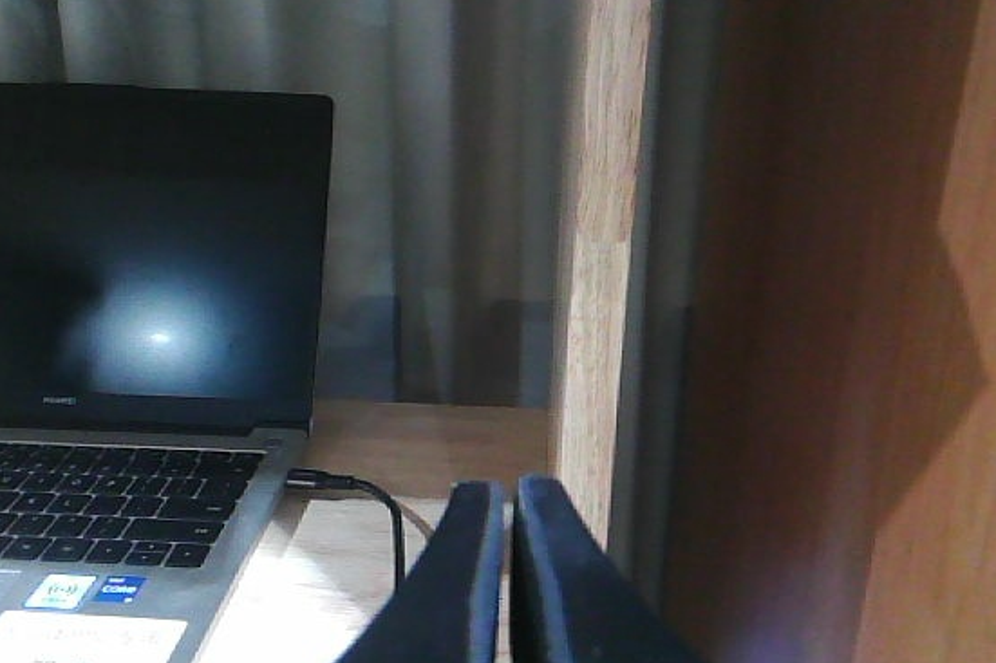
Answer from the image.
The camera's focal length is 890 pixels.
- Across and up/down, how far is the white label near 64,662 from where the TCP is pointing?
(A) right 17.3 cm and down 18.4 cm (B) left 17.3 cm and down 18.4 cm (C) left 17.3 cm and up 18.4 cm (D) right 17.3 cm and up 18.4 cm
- B
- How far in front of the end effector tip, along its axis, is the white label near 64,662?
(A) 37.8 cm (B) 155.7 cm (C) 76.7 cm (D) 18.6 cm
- D
